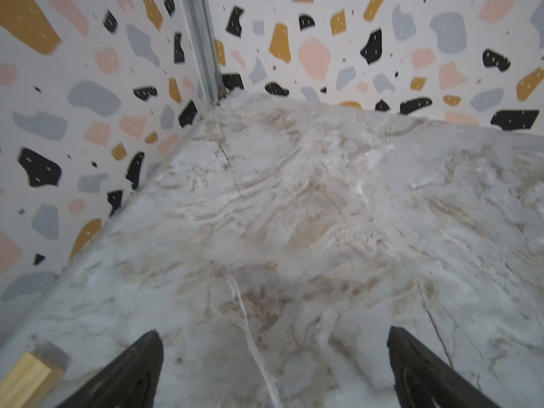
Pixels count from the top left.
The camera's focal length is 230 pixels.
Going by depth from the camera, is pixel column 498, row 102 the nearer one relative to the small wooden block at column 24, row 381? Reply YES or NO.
NO
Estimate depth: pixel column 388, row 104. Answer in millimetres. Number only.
415
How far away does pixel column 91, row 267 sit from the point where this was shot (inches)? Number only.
9.3
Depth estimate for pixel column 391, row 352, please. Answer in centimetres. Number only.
8.8
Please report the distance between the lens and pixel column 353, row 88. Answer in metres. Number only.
0.416
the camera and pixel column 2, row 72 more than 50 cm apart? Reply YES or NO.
NO
